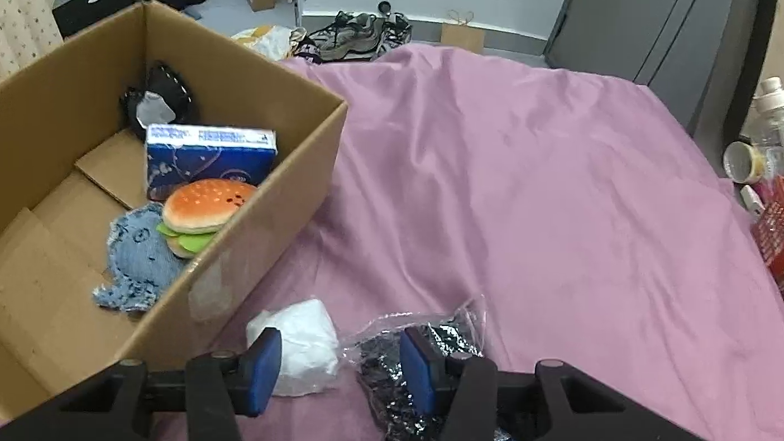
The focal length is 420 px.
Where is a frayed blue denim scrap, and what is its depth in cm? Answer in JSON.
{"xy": [143, 265], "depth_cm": 19.6}
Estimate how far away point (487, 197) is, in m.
0.262
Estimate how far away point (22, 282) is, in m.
0.183
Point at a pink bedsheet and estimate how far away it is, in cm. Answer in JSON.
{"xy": [542, 201], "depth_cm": 26.4}
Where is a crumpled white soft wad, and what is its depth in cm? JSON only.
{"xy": [305, 351], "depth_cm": 18.0}
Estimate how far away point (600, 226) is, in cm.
25.5
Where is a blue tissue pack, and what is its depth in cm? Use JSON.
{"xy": [210, 159], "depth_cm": 20.7}
